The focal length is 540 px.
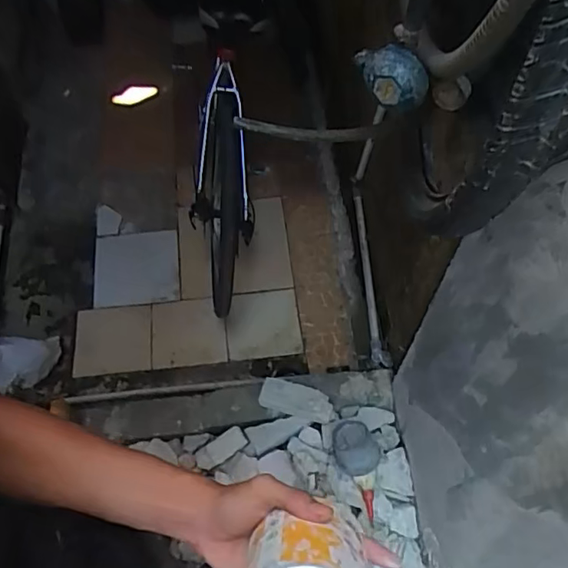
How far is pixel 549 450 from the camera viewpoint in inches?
26.66

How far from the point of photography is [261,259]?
6.775ft

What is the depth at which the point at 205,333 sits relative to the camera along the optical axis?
1925 mm

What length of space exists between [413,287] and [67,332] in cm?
121.7

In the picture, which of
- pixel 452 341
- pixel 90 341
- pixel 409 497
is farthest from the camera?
pixel 90 341

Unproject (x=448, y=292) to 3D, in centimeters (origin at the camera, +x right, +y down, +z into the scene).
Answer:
(30.8, 1.6, 101.5)

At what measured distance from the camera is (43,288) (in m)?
2.07

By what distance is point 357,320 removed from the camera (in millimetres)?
1927

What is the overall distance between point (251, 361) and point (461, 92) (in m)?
1.39

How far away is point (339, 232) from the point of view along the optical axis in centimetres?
207.5

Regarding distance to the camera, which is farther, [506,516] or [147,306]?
[147,306]

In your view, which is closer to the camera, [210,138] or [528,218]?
[528,218]

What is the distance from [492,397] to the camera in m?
0.85

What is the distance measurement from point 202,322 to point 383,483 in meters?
0.86

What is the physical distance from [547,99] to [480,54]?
0.541 ft

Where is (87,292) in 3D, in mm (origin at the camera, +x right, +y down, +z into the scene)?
(-754, 31, 2080)

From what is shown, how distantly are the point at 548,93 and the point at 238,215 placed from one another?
148.6 cm

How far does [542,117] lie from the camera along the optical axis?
33.5cm

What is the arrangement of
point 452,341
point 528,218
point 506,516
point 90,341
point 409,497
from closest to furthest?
1. point 528,218
2. point 506,516
3. point 452,341
4. point 409,497
5. point 90,341

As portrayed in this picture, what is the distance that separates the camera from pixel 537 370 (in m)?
0.70

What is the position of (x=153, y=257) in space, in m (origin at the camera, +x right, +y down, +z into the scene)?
(-0.501, -0.102, 2.091)

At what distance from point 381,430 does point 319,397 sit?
19.3 cm

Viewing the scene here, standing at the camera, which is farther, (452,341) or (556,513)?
(452,341)
